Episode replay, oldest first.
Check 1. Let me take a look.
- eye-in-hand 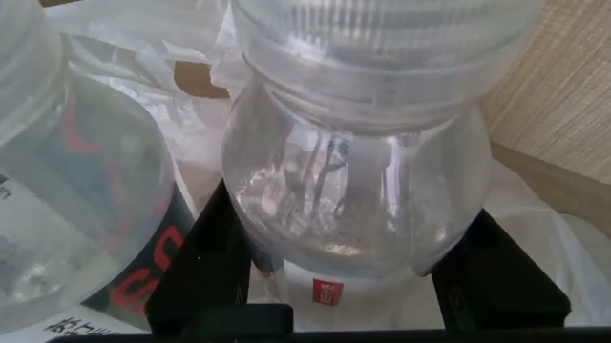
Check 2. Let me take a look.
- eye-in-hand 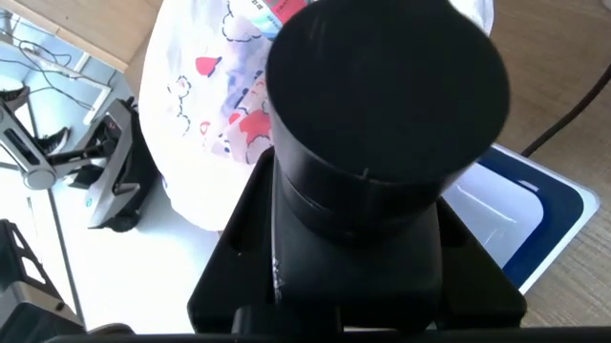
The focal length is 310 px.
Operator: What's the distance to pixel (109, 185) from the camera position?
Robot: about 153.7 centimeters
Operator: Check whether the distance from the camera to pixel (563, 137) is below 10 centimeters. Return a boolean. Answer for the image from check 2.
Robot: false
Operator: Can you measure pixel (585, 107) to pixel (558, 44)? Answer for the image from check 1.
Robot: about 5.2 centimeters
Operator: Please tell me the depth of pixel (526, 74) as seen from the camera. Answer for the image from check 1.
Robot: about 20.8 centimeters
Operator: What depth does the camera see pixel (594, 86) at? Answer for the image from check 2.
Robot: about 21.9 centimeters
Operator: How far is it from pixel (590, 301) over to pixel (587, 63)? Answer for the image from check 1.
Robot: about 16.0 centimeters
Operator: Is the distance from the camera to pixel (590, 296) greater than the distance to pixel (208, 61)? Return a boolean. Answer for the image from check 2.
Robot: false
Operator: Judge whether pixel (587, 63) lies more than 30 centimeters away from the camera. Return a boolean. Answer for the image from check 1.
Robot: false
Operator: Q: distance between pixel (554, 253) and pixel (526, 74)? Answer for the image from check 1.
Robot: about 13.7 centimeters
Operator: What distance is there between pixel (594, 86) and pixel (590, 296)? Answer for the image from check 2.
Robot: about 14.2 centimeters
